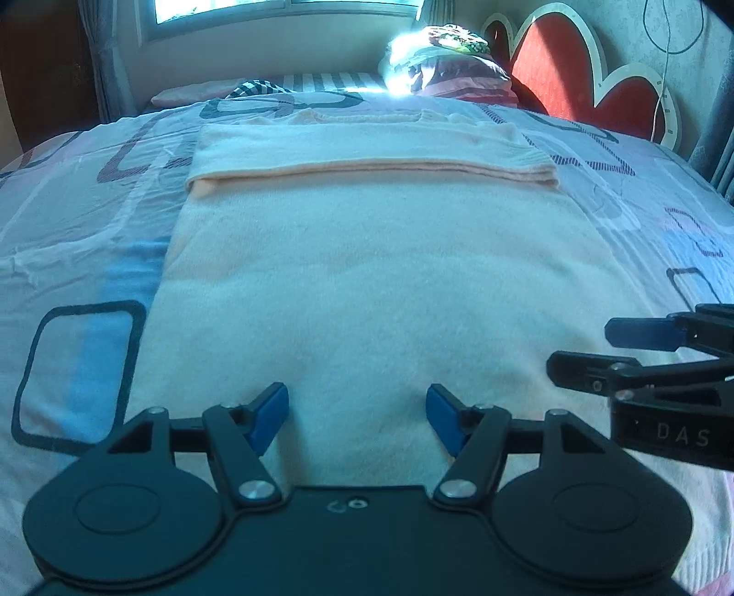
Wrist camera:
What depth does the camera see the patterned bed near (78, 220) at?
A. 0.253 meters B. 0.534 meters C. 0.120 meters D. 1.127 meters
A
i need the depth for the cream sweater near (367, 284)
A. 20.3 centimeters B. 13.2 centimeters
A
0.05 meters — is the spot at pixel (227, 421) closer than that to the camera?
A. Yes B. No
B
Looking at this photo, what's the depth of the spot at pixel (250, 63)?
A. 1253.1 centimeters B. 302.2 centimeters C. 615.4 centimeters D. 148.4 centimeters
D
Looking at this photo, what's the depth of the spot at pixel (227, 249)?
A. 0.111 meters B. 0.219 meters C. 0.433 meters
B
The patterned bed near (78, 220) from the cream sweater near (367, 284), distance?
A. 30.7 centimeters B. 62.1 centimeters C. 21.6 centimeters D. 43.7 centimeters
A
